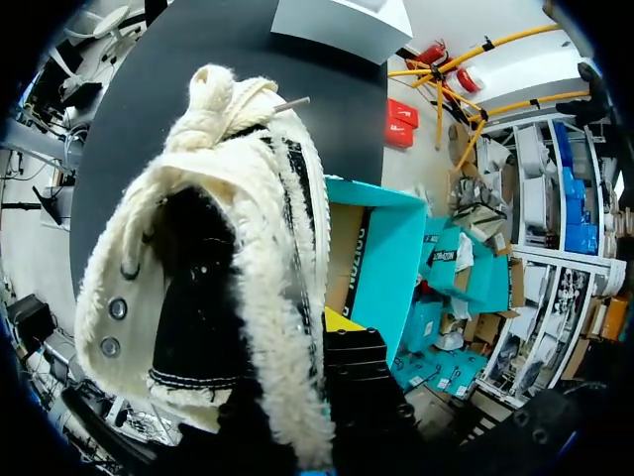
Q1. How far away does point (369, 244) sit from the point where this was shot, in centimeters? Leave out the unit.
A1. 35.7

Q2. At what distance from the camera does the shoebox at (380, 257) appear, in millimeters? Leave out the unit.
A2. 330

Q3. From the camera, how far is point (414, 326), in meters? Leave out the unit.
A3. 1.234

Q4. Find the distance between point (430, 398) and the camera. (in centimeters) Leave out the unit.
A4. 121.1

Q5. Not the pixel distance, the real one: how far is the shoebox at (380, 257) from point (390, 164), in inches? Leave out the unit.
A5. 44.6

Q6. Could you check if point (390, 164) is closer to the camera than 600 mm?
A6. Nope

